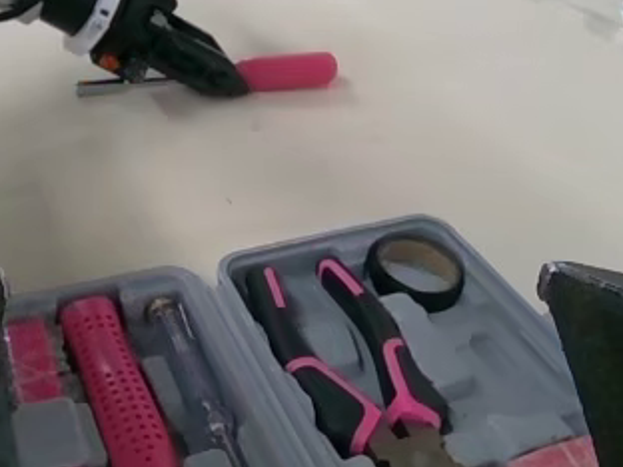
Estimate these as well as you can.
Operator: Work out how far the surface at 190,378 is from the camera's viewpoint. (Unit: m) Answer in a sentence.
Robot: The distance from the camera to the surface at 190,378 is 0.302 m.
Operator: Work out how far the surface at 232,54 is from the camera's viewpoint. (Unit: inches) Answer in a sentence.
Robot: The range from the camera to the surface at 232,54 is 22.2 in.
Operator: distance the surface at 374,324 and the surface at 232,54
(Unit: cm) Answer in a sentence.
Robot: In the real scene, the surface at 374,324 and the surface at 232,54 are separated by 30.2 cm, point to point.
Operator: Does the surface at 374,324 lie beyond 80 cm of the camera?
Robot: No
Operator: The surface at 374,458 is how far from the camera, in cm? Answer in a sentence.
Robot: The camera is separated from the surface at 374,458 by 27.9 cm.
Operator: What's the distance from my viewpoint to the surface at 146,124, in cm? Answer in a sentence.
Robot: The surface at 146,124 appears at a camera distance of 47.2 cm.
